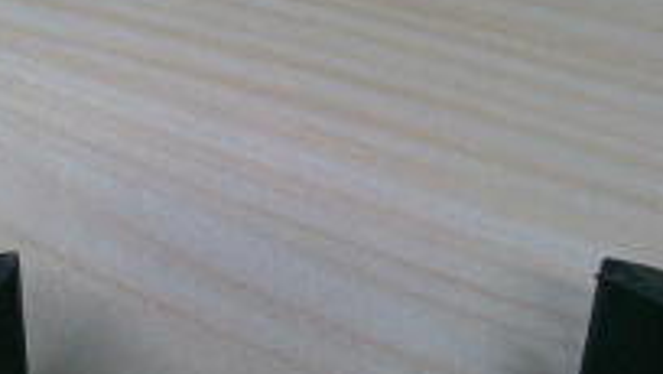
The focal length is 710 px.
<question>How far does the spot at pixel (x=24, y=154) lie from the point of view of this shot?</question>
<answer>About 0.116 m.</answer>
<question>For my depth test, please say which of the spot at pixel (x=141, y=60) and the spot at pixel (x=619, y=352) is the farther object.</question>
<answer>The spot at pixel (x=141, y=60).</answer>
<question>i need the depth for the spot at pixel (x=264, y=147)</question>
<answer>About 0.123 m.</answer>
